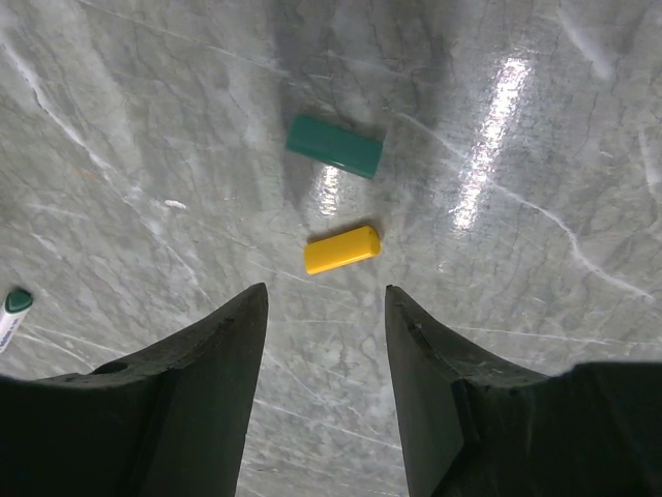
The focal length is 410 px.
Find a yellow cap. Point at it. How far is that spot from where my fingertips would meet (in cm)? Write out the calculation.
Where the fingertips would meet: pixel (324, 297), depth ≈ 14.9 cm
Yellow cap: pixel (343, 250), depth ≈ 16.0 cm
Forward = object depth − fingertip depth = 16.0 − 14.9 = 1.1 cm
Right of the fingertips ≈ 0.7 cm
Down from the fingertips ≈ -1.7 cm
Total distance = √(forward² + right² + down²) = √(1.1² + 0.7² + (-1.7)²) = 2.1 cm
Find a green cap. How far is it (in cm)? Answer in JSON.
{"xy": [334, 147], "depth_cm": 12.9}
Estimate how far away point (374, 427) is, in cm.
29.1
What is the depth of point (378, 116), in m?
0.129
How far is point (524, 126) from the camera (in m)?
0.124
